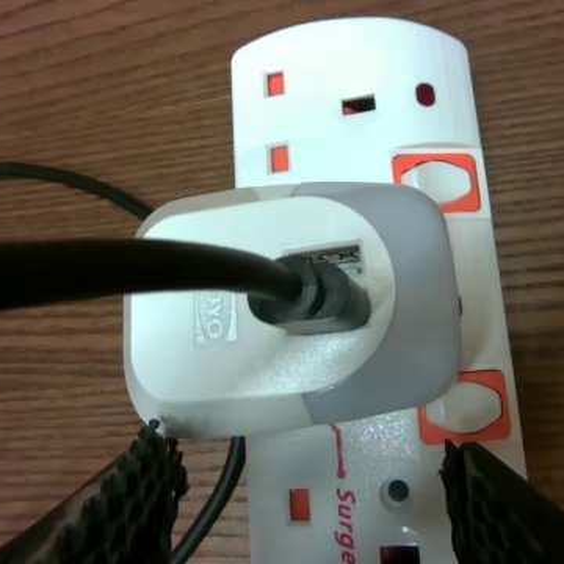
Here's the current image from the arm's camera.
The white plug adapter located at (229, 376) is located 0.9 inches from the end effector's fingertips.
